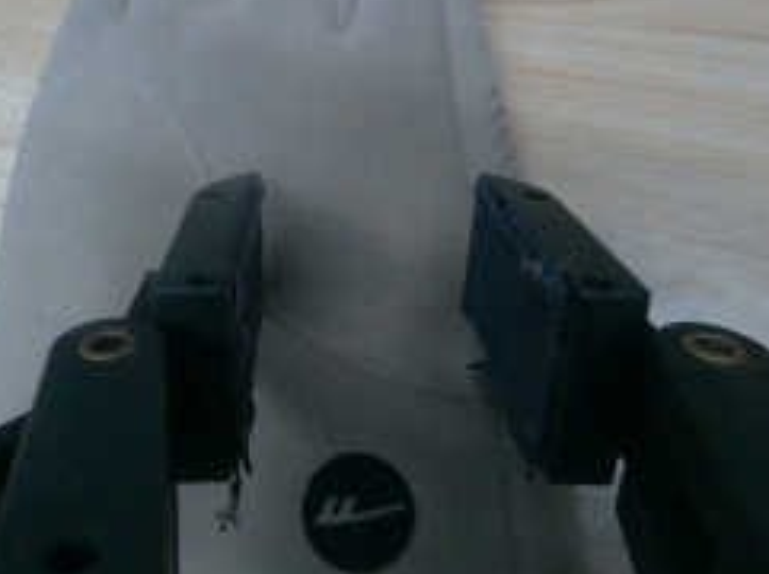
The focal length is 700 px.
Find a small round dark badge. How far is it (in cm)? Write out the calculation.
Position in the image: (358, 495)
Edge pixels: (304, 513), (413, 513)
Apparent size = 413 - 304 = 109 px
Actual size ≈ 1.3 cm
Depth = focal length × actual size / apparent size = 700 × 1.3 / 109 = 8.3 cm
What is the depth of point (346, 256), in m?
0.10
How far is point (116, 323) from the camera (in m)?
0.07
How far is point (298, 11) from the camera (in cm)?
13.1
